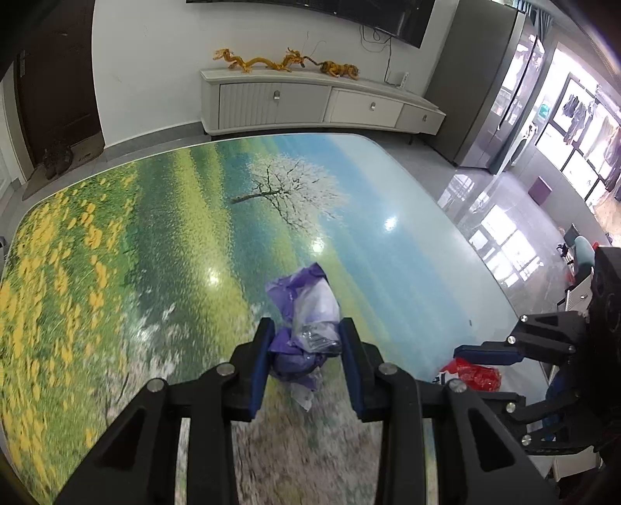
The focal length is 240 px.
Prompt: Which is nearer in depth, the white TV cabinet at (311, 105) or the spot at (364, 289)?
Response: the spot at (364, 289)

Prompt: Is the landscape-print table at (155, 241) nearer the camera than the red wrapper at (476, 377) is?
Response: no

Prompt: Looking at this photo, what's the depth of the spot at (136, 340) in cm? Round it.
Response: approx. 12 centimeters

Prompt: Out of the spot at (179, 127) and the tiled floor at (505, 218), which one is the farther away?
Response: the tiled floor at (505, 218)

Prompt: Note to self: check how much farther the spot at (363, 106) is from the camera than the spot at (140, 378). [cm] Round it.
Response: approx. 108 centimeters

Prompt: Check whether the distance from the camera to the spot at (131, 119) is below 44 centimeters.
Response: no

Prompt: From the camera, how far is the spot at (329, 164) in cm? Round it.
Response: approx. 28 centimeters

